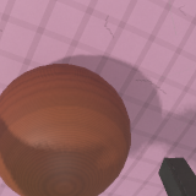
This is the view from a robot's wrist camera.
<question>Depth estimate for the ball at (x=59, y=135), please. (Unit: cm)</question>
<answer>11.2 cm</answer>
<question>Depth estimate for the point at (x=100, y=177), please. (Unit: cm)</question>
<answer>12.2 cm</answer>
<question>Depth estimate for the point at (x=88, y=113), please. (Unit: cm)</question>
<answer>11.7 cm</answer>
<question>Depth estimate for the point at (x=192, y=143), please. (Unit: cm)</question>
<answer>20.8 cm</answer>
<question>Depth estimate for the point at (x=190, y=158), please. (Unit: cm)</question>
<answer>21.5 cm</answer>
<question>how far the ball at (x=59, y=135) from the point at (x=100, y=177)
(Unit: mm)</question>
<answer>25 mm</answer>
